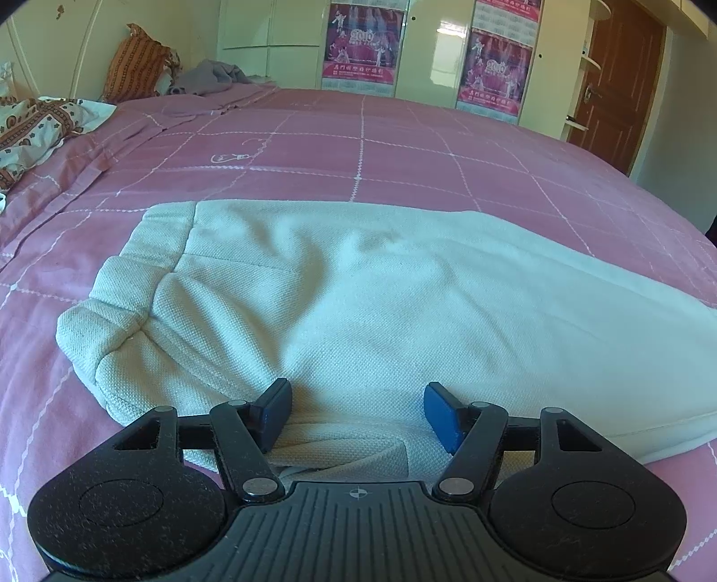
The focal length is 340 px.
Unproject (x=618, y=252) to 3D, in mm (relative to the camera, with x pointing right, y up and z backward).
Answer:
(377, 83, -369)

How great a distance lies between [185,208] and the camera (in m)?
0.219

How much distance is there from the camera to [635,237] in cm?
42.9

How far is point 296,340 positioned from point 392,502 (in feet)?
0.419

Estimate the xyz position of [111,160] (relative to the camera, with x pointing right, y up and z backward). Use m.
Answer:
(-0.426, 0.261, -0.423)

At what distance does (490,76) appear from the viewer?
1.501 m

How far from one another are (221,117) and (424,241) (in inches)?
23.61

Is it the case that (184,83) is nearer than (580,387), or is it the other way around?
(580,387)

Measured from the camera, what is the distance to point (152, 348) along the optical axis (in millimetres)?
142

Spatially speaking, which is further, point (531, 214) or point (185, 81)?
point (185, 81)

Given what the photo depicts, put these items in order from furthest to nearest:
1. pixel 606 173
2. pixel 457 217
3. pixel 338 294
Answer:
1. pixel 606 173
2. pixel 457 217
3. pixel 338 294

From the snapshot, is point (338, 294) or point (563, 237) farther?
point (563, 237)

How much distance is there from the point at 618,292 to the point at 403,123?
0.588 m

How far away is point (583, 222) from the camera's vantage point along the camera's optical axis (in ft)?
1.370

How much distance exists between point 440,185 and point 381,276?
0.258 metres

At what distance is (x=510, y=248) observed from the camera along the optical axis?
0.288 m

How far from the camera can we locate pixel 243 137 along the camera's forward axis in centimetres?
50.2

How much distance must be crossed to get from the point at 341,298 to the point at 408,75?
6.225 ft

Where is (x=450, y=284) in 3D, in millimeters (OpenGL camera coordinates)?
(68, 19, -234)

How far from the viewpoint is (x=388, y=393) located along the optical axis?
0.158 m

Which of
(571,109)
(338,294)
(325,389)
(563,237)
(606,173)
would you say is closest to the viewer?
(325,389)

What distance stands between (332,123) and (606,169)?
3.371 feet

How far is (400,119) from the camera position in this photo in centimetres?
72.4
